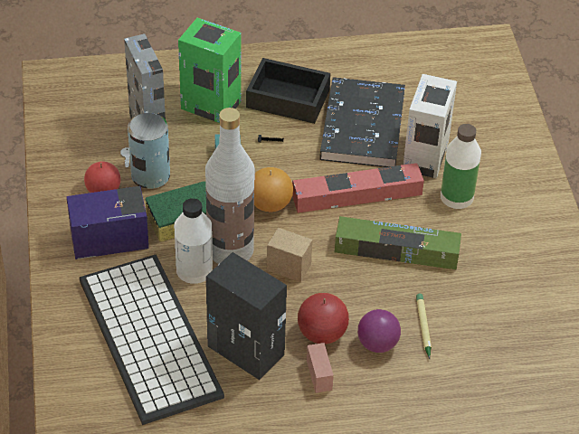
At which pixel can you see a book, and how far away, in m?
(363,122), 2.661 m

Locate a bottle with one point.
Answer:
[460, 168]

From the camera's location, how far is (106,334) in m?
2.338

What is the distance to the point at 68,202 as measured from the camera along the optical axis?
243.5 cm

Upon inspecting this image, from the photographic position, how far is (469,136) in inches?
96.49

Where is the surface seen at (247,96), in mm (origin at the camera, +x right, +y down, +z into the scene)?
(-75, -214, 2690)

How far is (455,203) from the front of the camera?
254.8 centimetres

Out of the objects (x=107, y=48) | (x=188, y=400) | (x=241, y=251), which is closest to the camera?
(x=188, y=400)

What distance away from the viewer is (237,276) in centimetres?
222.2

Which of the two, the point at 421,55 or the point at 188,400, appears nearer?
the point at 188,400

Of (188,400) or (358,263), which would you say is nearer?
(188,400)

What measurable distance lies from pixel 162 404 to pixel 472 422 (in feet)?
1.515

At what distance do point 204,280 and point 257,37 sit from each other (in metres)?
1.460

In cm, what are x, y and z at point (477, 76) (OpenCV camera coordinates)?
(34.4, -25.8, 278.3)

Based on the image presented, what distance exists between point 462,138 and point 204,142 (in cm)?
47.1

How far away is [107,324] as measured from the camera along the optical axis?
7.704 ft

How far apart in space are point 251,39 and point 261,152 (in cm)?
119.0

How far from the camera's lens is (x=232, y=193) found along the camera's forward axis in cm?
233.3

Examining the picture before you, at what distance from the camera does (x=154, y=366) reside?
229.7 centimetres
